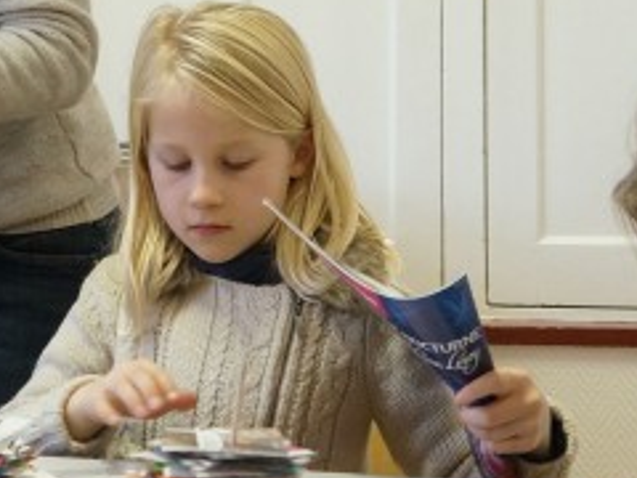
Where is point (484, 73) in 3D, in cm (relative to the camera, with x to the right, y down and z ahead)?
(27, -28, 260)

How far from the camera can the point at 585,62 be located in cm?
259

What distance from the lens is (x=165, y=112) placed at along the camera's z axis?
5.24ft

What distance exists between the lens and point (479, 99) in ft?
8.54

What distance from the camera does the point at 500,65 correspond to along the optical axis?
8.52 feet

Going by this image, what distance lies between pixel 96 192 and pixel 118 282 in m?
0.14

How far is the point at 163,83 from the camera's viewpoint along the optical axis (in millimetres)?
1609

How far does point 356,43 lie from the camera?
262cm

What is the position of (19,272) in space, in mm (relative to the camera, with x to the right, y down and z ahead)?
(-321, 36, 1646)

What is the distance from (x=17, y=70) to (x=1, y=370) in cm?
32

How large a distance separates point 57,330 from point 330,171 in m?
0.34

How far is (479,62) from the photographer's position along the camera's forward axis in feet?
8.52

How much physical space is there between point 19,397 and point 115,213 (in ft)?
1.07

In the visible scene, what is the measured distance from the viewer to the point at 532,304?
2618 millimetres

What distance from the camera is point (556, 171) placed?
8.53 ft

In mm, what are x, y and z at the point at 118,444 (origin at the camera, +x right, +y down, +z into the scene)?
(-197, 201, 1520)
